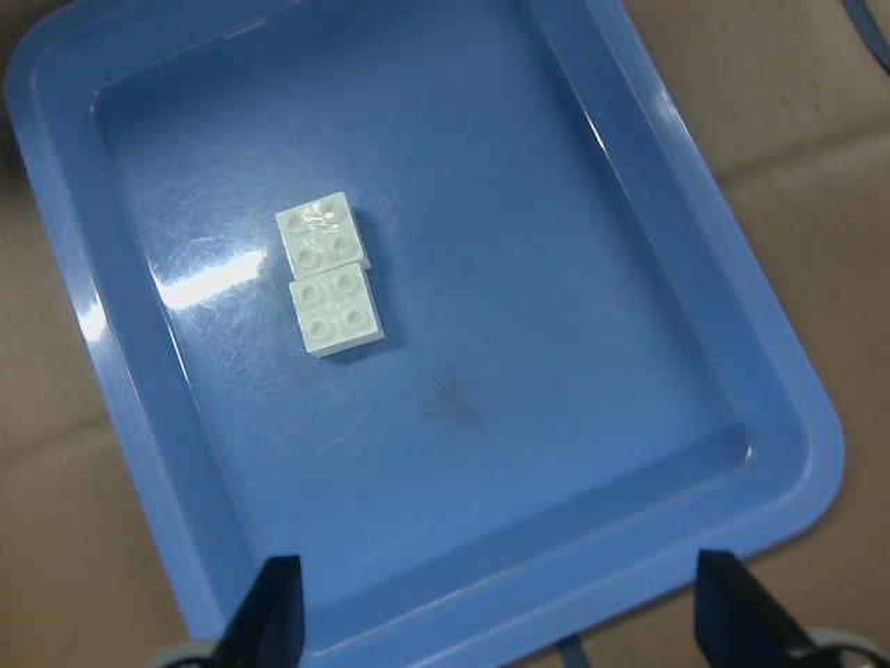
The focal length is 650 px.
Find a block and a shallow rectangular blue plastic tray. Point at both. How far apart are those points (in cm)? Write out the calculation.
Block: pixel (335, 306), depth ~ 27.6 cm
Shallow rectangular blue plastic tray: pixel (588, 402), depth ~ 28.3 cm
Gap across the image ~ 11.7 cm
Depth gap = 28.3 - 27.6 = 0.7 cm
Distance = sqrt(gap across the image**2 + depth gap**2) = sqrt(11.7**2 + 0.7**2) = 11.7 cm
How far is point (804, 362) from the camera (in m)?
0.251
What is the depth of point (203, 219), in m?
0.306
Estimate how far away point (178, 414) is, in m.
0.284
